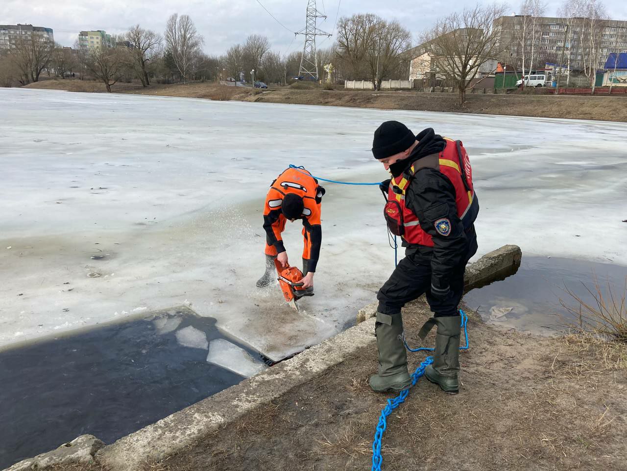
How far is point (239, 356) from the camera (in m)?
3.15
